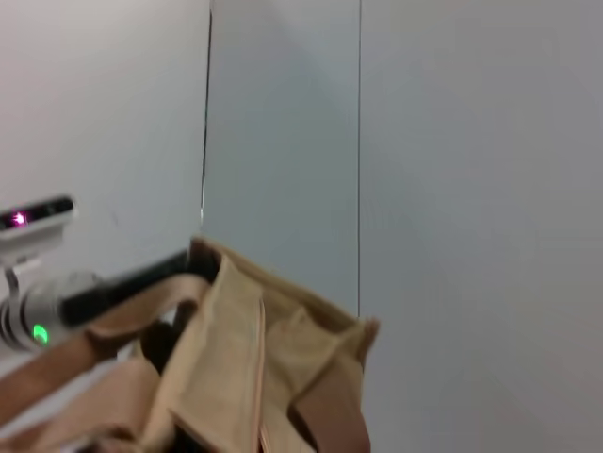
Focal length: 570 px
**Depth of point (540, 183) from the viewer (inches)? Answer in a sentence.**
In camera coordinates, point (540, 183) has a depth of 24 inches.

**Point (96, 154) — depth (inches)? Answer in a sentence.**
The depth at point (96, 154) is 39 inches.

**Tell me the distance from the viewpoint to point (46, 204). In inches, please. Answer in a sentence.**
Seen from the camera, point (46, 204) lies at a depth of 19 inches.

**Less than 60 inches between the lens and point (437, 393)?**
yes

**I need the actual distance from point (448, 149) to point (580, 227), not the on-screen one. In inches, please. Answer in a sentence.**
The straight-line distance between point (448, 149) and point (580, 227) is 7 inches.

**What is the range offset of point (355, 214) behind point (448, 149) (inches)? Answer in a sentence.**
Measured from the camera, point (355, 214) sits behind point (448, 149) by 6 inches.

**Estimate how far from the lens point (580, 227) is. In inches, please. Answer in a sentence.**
Seen from the camera, point (580, 227) lies at a depth of 23 inches.

